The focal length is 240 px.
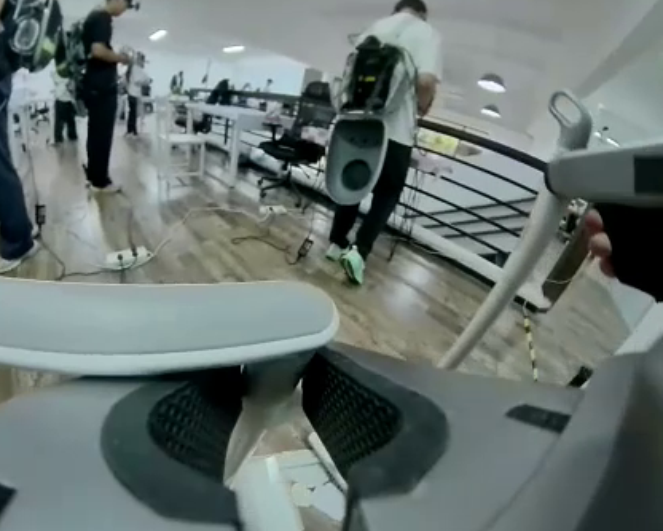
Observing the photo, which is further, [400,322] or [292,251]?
[292,251]

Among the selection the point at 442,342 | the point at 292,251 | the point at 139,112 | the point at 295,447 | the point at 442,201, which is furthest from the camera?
the point at 139,112

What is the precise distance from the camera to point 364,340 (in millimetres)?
1164

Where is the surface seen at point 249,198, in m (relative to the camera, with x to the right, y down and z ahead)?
(-0.728, -0.601, 2.020)

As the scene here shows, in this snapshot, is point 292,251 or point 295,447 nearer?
point 295,447

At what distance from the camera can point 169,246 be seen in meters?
1.213

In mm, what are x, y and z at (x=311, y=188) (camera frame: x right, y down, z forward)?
(-194, -818, 2500)

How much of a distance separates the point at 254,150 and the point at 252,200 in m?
1.271

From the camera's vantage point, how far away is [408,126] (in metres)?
1.106

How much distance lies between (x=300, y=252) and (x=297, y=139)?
1153mm

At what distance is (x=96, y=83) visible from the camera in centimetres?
84.2

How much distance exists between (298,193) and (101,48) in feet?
6.702

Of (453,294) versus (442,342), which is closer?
(442,342)

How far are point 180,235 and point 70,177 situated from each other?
1.643 metres

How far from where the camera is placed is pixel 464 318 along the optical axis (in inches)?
59.22

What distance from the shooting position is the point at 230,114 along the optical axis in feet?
5.698

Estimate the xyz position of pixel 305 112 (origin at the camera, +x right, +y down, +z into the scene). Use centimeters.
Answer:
(-20.0, -149.8, 207.5)

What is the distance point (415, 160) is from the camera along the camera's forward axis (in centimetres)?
141.6

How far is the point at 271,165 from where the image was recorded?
108.12 inches

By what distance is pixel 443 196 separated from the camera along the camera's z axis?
2.043 meters

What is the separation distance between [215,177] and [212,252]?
1373 mm

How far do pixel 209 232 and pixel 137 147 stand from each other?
260.4 cm

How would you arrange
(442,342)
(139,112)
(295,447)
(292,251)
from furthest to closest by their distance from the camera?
(139,112)
(292,251)
(442,342)
(295,447)
